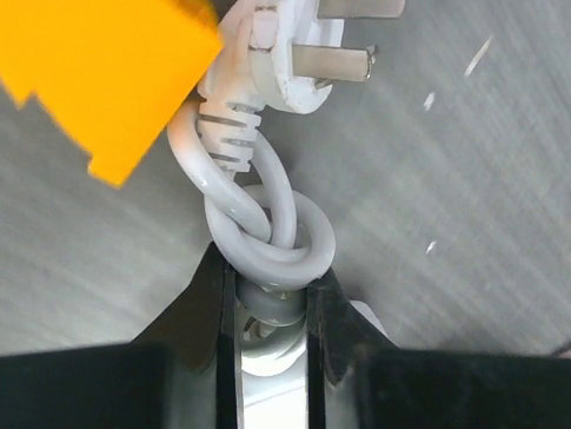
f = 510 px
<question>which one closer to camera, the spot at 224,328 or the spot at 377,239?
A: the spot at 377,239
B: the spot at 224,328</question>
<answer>B</answer>
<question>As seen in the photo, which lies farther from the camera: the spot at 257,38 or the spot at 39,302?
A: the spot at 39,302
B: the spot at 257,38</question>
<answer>A</answer>
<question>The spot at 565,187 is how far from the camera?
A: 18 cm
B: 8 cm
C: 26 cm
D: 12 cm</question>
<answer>A</answer>
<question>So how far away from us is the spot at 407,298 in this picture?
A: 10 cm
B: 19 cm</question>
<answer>B</answer>
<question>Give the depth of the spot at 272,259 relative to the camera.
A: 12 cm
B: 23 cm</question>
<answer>A</answer>
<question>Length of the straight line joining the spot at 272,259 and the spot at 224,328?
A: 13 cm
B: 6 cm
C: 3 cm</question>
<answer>C</answer>
